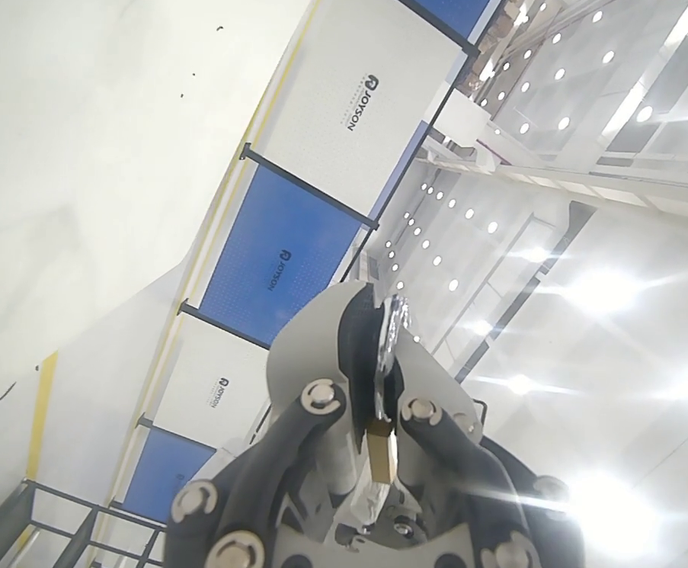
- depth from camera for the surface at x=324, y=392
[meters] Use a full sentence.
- The distance from the camera to the surface at x=324, y=392 is 0.090 m.
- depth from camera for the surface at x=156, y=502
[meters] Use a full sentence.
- The distance from the camera to the surface at x=156, y=502 is 3.997 m.
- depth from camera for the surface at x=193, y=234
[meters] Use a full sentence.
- The distance from the camera to the surface at x=193, y=234 is 0.605 m.
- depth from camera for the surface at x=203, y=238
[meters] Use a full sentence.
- The distance from the camera to the surface at x=203, y=238 is 3.163 m.
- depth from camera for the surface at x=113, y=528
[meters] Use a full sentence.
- The distance from the camera to the surface at x=113, y=528 is 3.395 m.
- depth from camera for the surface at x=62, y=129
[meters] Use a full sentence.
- The distance from the camera to the surface at x=62, y=129 is 0.226 m.
